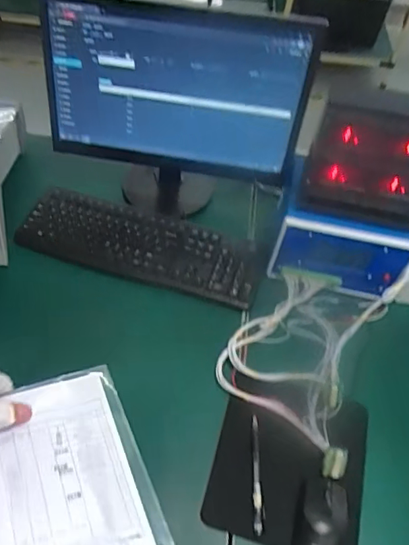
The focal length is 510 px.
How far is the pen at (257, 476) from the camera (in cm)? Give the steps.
Opposite edges: (255, 414), (259, 538)
Physical size across the view ≈ 16.9 cm
Apparent size = √((259 − 255)² + (538 − 414)²) = 124 px
Depth = focal length × physical size ÷ apparent size = 510 × 16.9 ÷ 124 = 69.5 cm
